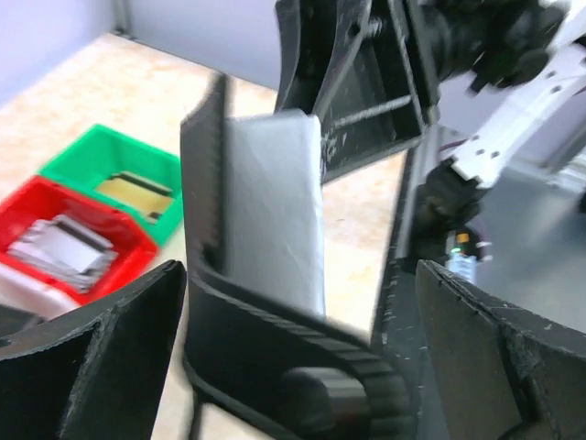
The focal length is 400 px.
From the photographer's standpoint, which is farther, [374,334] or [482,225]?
[482,225]

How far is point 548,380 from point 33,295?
1.642 ft

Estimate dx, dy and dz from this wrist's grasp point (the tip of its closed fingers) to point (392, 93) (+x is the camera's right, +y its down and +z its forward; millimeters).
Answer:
(49, -86, 57)

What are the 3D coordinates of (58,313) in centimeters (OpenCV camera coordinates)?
(-26.8, 10.7, 45.3)

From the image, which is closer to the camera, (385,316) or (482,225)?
(385,316)

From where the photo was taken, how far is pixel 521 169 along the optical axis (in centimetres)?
83.2

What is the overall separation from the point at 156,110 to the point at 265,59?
28.0 cm

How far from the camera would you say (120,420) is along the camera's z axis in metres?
0.10

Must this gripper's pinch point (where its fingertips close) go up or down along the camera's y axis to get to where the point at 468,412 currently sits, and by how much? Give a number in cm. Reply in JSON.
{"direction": "down", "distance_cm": 3.1}

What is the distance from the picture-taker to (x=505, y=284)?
63.8 cm

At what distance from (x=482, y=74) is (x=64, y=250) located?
0.52m

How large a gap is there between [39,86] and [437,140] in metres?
0.79

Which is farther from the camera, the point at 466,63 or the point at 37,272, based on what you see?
the point at 37,272

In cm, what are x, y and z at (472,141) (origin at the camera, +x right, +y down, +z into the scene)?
(25.1, -11.0, 54.8)

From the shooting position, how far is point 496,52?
28.3cm

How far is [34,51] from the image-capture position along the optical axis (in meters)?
0.73

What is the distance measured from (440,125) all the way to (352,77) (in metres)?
0.75

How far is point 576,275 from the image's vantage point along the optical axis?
67.4 cm

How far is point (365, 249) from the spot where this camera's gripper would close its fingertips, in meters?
0.50

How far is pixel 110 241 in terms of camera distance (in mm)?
548

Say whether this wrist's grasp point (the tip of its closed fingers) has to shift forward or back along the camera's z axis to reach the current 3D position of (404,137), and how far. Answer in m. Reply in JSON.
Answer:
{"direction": "forward", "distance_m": 0.060}

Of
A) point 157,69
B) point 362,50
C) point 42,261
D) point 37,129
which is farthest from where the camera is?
point 157,69

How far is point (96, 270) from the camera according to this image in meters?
0.52

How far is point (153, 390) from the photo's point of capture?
4.66 inches

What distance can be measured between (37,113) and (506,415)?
0.82m

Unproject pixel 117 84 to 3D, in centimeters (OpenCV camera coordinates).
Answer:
(-34.3, -26.4, 77.6)

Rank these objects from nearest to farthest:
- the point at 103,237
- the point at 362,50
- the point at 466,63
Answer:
the point at 362,50 → the point at 466,63 → the point at 103,237
